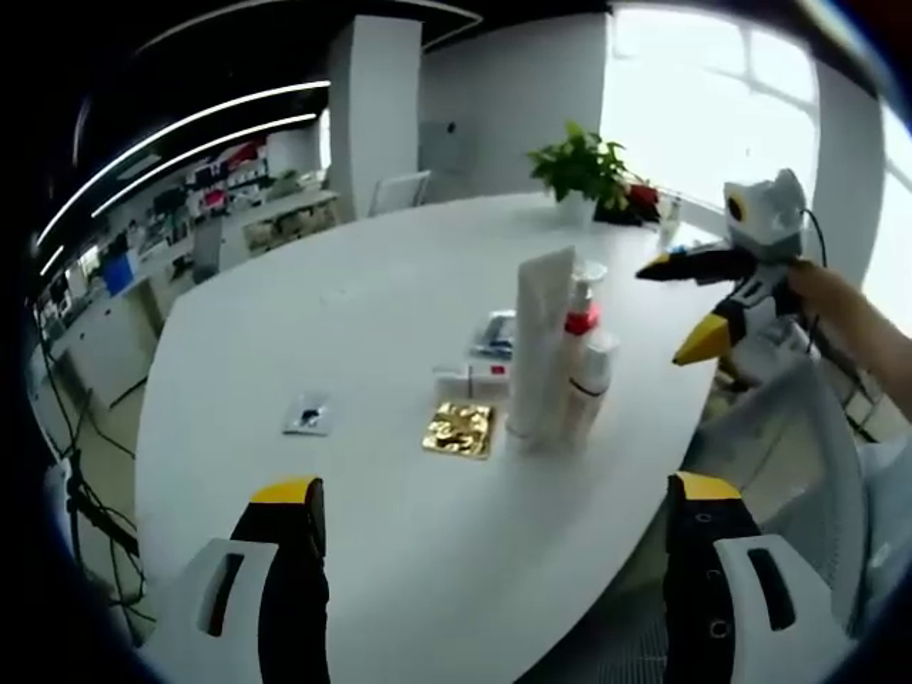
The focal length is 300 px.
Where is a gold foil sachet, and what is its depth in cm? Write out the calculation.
Position in the image: (460, 428)
Edges: (429, 423), (490, 434)
Span in the image = sqrt((490 - 429)^2 + (434 - 423)^2) = 62 px
Actual span ≈ 6.2 cm
Depth = focal length * actual span / span in the image = 300 * 6.2 / 62 = 30.0 cm
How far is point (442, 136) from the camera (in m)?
2.50
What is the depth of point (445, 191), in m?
2.87
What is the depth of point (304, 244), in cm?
80.0
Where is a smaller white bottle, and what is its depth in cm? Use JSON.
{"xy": [587, 388], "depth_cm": 22.5}
